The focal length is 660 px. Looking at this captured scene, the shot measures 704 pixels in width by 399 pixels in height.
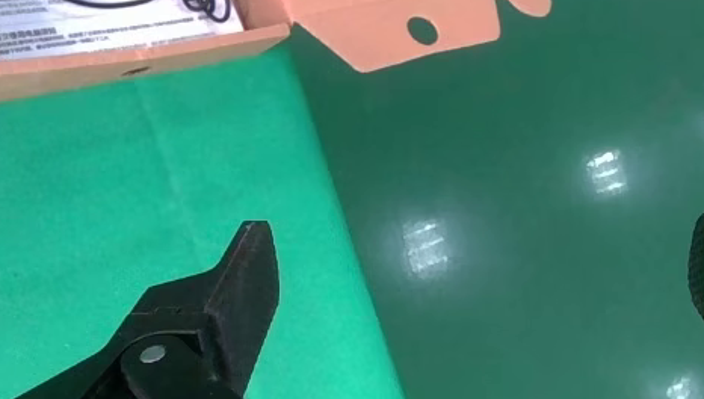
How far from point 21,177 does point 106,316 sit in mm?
87

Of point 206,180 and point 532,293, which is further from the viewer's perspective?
point 532,293

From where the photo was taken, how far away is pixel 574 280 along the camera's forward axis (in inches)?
23.49

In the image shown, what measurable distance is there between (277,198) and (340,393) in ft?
0.46

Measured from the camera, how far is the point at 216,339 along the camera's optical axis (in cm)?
11.6

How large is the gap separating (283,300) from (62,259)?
0.13 m

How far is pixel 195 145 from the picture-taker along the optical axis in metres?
0.43

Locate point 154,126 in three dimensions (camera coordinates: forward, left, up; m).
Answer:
(0.417, 0.117, 0.044)

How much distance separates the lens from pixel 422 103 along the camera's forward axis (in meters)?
0.53

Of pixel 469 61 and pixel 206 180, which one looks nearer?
pixel 206 180

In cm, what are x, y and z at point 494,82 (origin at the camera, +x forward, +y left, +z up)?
(57.7, -12.8, 10.5)

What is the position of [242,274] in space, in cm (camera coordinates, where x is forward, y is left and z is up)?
(13.0, 2.0, -1.4)

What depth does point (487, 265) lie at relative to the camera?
0.54 m

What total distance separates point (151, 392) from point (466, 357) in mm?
447

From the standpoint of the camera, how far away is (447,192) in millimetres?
532

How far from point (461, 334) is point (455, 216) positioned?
0.311 feet

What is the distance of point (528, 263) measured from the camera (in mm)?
569

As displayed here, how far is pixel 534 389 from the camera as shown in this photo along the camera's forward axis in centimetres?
55.0

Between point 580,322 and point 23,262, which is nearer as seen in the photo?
point 23,262

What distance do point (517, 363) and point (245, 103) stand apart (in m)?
0.30

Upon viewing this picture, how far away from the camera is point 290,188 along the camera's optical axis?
45.8 centimetres
